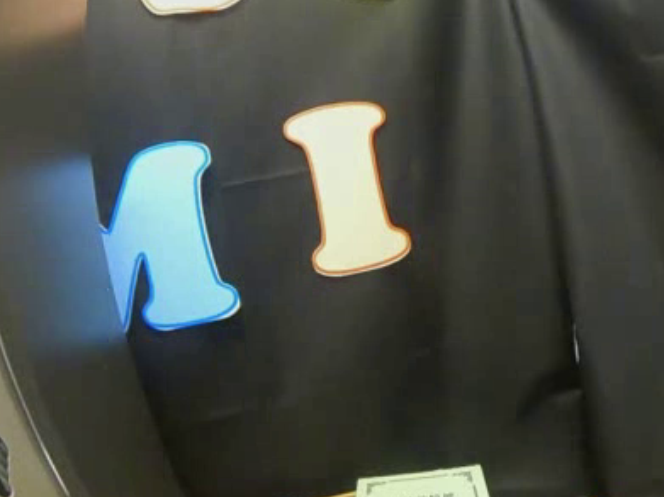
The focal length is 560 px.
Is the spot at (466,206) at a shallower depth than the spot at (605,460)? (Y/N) N
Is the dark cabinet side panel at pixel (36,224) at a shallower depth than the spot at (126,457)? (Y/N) Y
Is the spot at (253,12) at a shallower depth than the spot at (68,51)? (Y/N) N
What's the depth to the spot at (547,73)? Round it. 81 centimetres
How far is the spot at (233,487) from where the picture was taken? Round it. 85 centimetres
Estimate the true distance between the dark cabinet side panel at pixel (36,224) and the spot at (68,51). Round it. 25 centimetres
